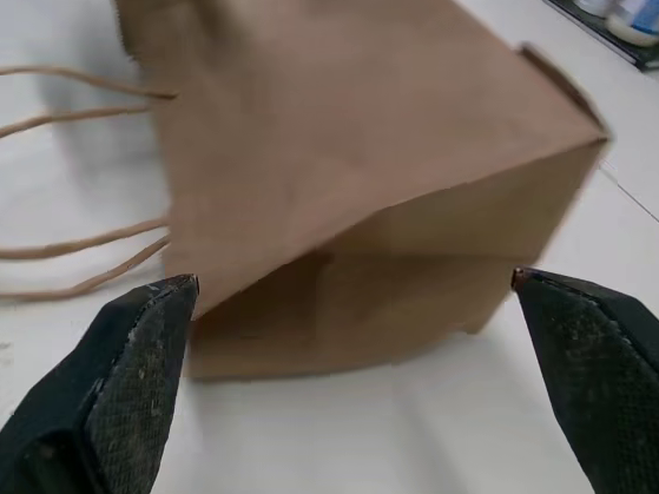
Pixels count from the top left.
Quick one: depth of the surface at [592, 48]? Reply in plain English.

The surface at [592, 48] has a depth from the camera of 47.9 cm.

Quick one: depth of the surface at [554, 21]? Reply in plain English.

The surface at [554, 21] has a depth from the camera of 50.0 cm.

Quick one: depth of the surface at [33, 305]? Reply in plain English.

The surface at [33, 305] has a depth from the camera of 17.4 cm.

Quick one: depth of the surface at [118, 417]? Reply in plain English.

The surface at [118, 417] has a depth from the camera of 6.3 cm.

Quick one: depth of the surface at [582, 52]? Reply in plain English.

The surface at [582, 52] has a depth from the camera of 46.6 cm.

